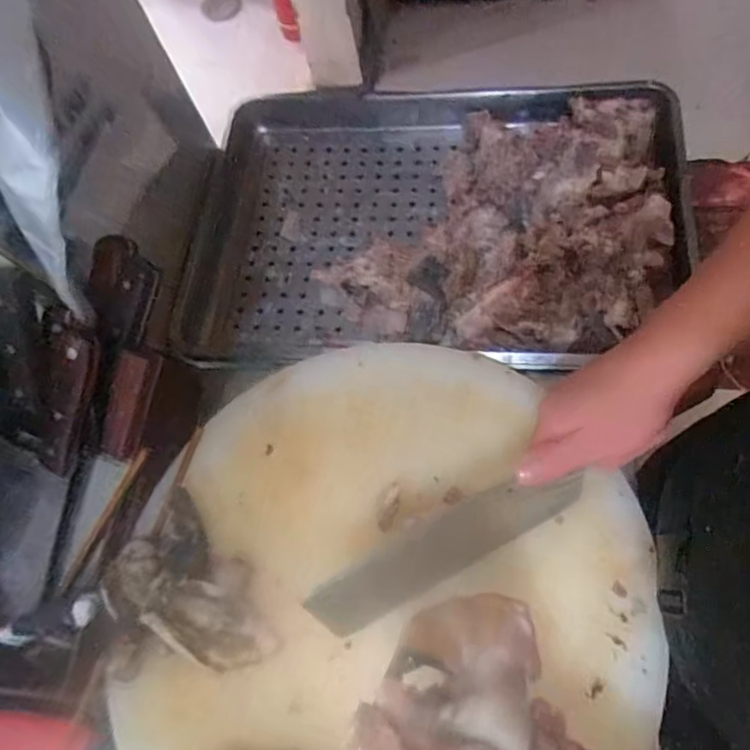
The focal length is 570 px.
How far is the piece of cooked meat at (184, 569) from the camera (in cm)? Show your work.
Edge pixels: (135, 537), (242, 668)
Physical size ≈ 14.1 cm
Size in the image = √((242 - 135)² + (668 - 537)²) = 169 px
Distance = focal length · physical size / size in the image = 570 · 14.1 / 169 = 47.6 cm
